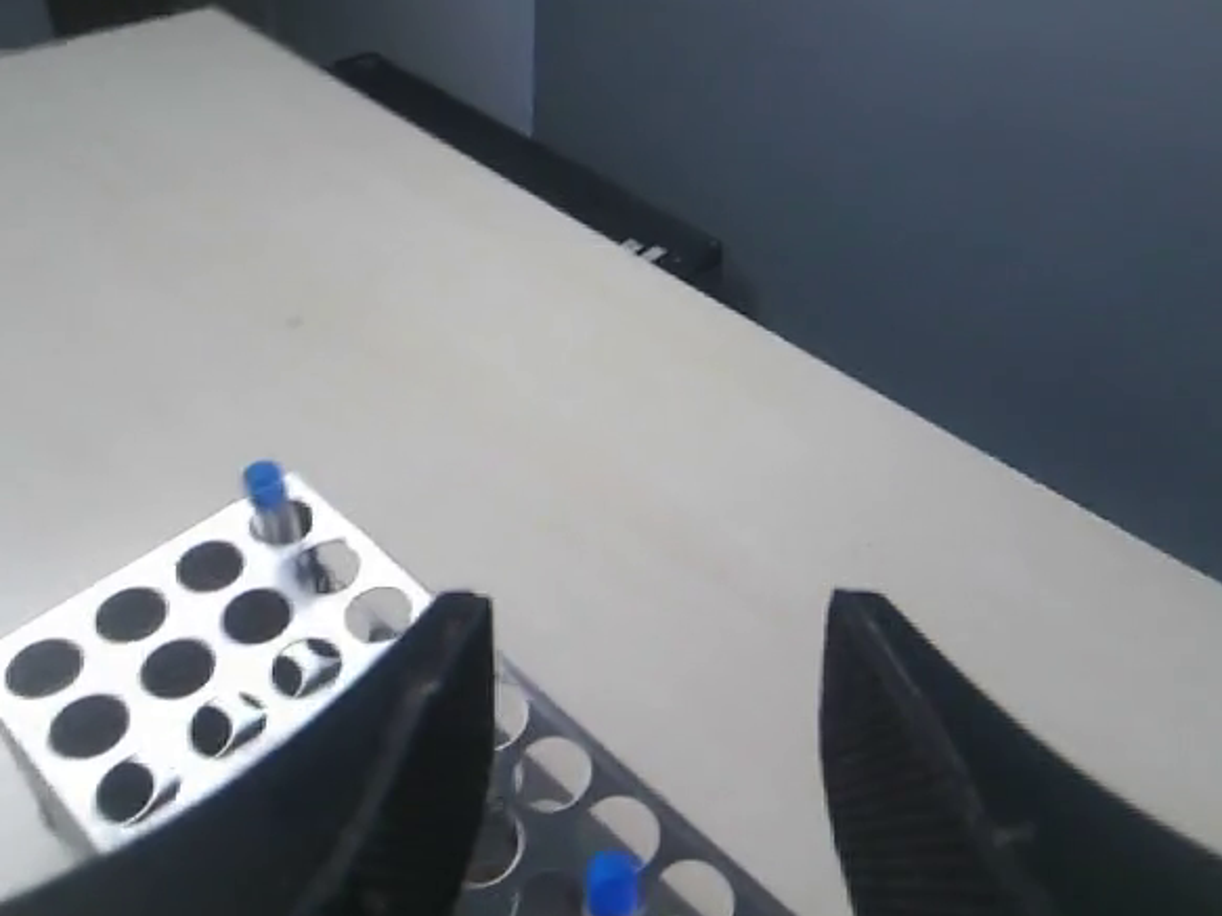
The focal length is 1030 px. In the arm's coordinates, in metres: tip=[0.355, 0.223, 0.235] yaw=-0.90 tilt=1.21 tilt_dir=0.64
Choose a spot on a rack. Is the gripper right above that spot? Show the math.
Rack: pixel (170, 686)
Spot straight below the gripper: below the image
Error right in the image ≈ -0.129 m
Error up in the image ≈ 0.103 m
Image right, in the arm's axes = (cos(yaw), sin(yaw)) = (cos(-0.90), sin(-0.90)) = (0.622, -0.783)
Image up, in the arm's axes = (-sin(yaw), cos(yaw)) = (0.783, 0.622)
Move = error right × image right + error up × image up = -0.129 × (0.622, -0.783) + 0.103 × (0.783, 0.622) = (0.000, 0.165) m
Goal = tip + move = (0.355, 0.223) + (0.000, 0.165) = (0.355, 0.388) m
Distance to move = √(0.000² + 0.165²) = 0.165 m
Lined up (within 0.02 m)? 0.165 ≥ 0.02, so no
